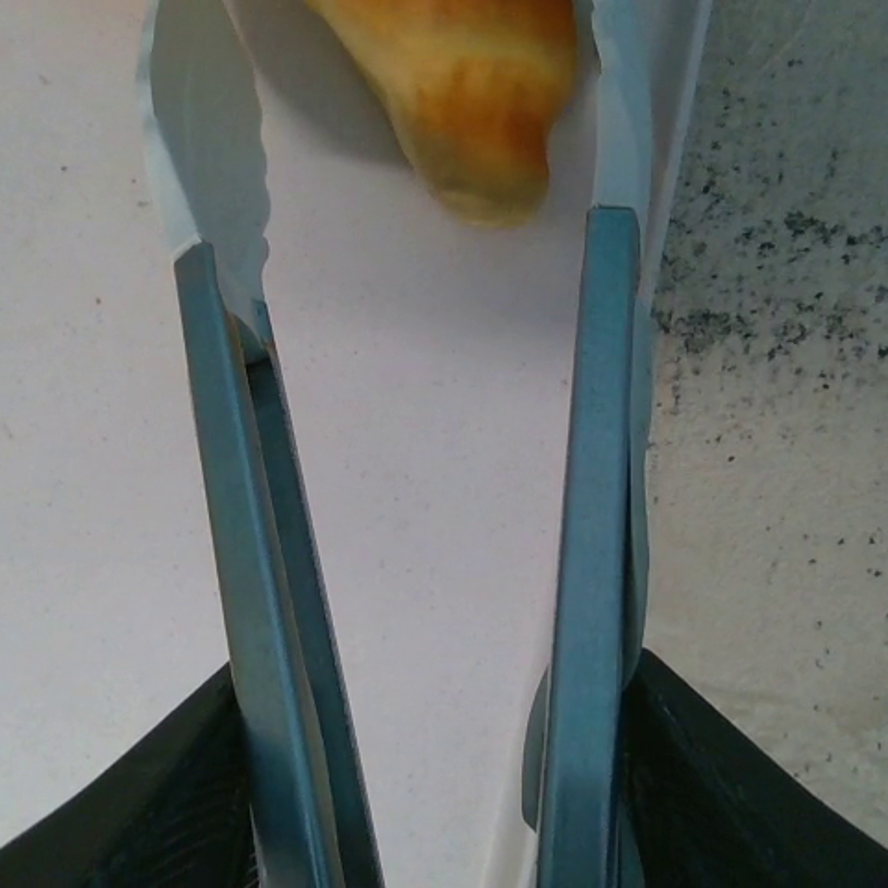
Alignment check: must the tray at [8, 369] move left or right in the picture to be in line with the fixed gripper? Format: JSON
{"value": "right"}
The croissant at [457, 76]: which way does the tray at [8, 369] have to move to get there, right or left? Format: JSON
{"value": "right"}
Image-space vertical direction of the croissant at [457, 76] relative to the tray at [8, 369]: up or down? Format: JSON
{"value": "up"}
